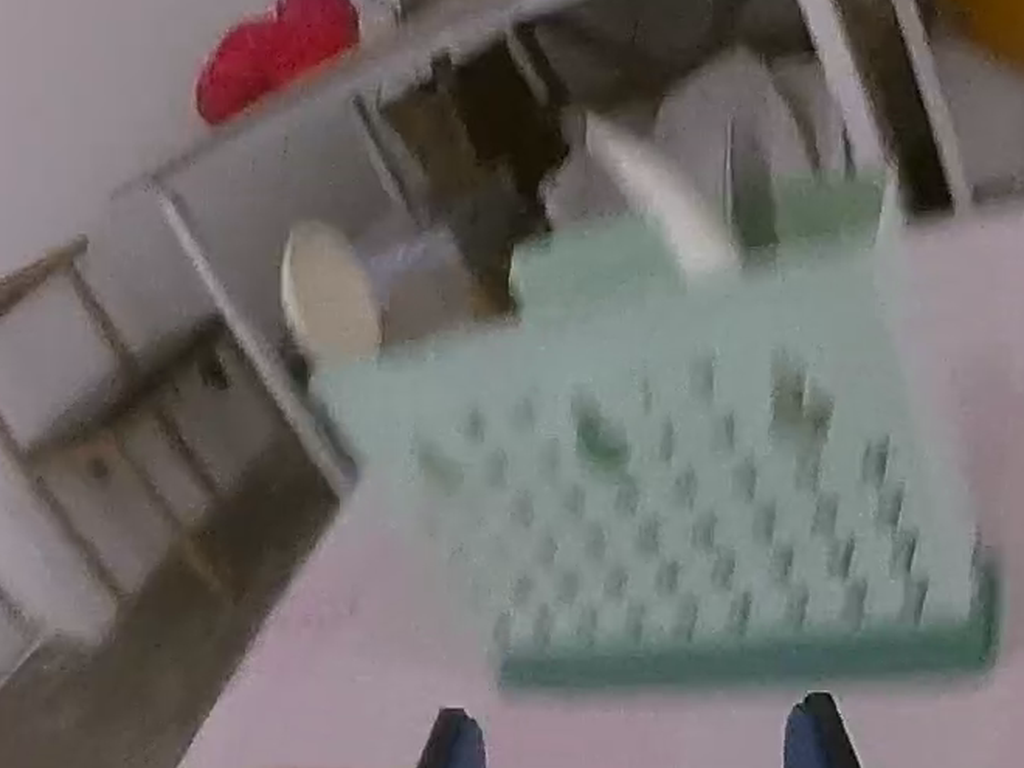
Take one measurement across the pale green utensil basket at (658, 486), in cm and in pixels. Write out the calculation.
Actual span ≈ 15.4 cm
Edge pixels: (574, 230), (719, 683)
Span in pixels = sqrt((719 - 574)^2 + (683 - 230)^2) = 476 px
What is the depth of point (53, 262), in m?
1.620
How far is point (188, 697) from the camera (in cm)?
139.3
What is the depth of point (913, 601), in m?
0.264
